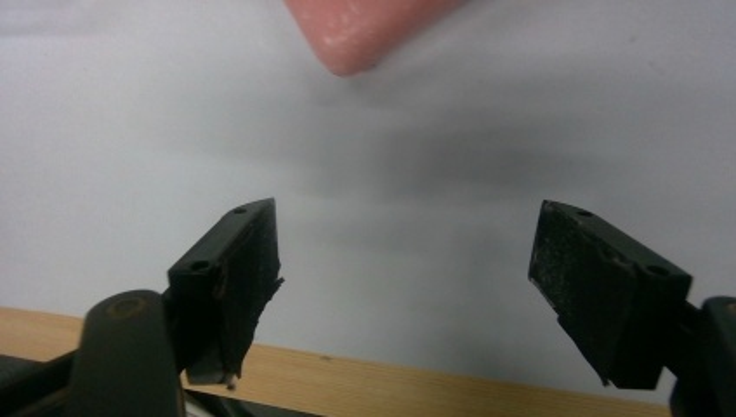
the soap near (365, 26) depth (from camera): 103 mm
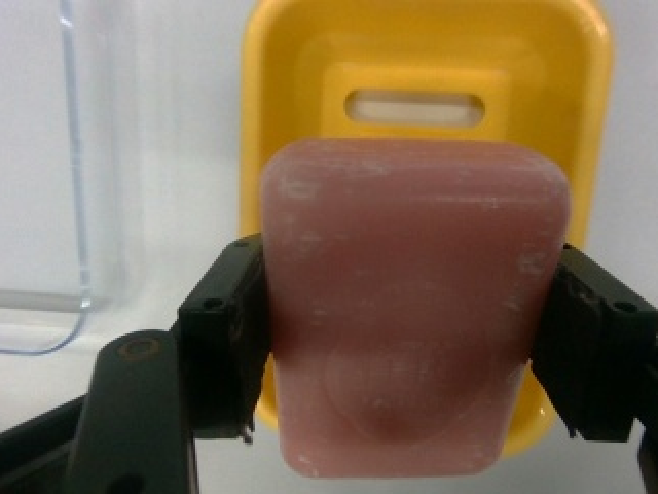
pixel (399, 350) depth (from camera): 72 mm
